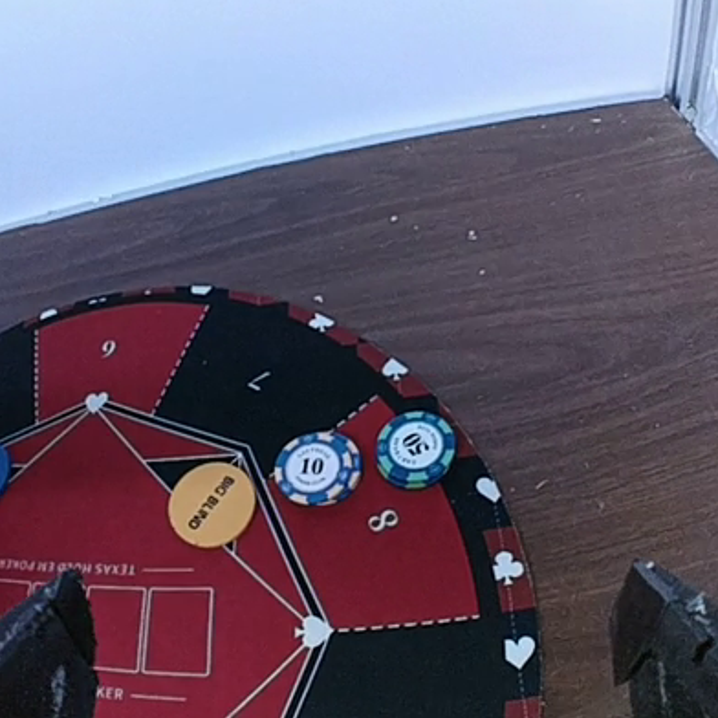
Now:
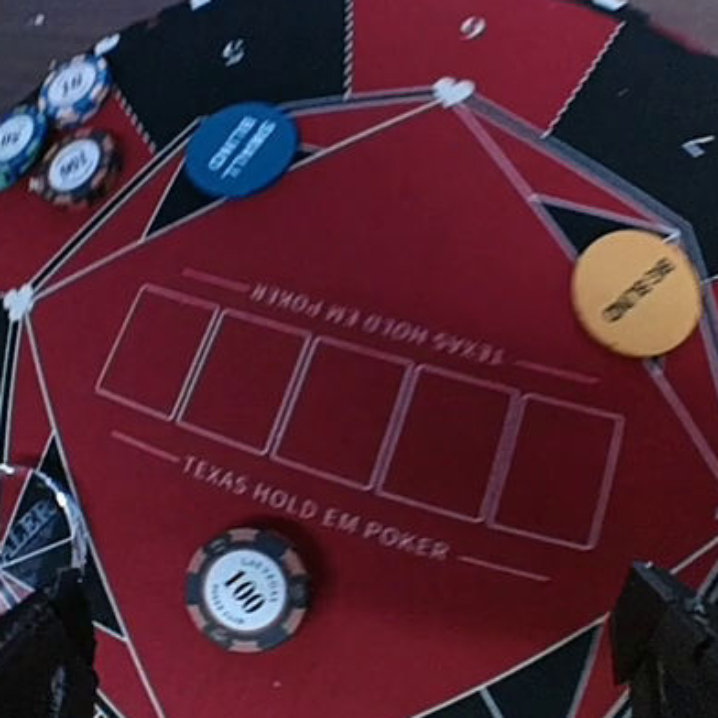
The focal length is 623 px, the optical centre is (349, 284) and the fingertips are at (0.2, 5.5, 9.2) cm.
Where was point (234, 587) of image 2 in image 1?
out of view
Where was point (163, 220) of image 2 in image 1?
out of view
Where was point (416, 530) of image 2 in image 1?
[104, 683]
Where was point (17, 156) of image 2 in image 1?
out of view
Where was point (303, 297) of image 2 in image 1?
[24, 561]
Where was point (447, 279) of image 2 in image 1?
[99, 529]
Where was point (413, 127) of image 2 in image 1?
[75, 434]
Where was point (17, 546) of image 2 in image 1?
out of view
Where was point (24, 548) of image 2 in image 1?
out of view
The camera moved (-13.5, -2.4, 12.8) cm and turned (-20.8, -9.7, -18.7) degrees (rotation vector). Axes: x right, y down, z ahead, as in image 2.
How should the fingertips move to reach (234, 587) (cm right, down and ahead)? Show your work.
In image 1: out of view, so can't triangulate
Estimated depth ≈ 17.5 cm
Right of the camera ≈ -3.5 cm
Down from the camera ≈ 9.4 cm
Offset = (right, down, depth) − fingertips = (-3.5, 9.4, 17.5) − (0.2, 5.5, 9.2) = (-3.7, 3.9, 8.3) cm
Between the fingers? no
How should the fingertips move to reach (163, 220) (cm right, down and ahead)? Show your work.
In image 1: out of view, so can't triangulate
Estimated depth ≈ 24.9 cm
Right of the camera ≈ -7.7 cm
Down from the camera ≈ -2.6 cm
Offset = (right, down, depth) − fingertips = (-7.7, -2.6, 24.9) − (0.2, 5.5, 9.2) = (-7.9, -8.1, 15.7) cm
Between the fingers? no
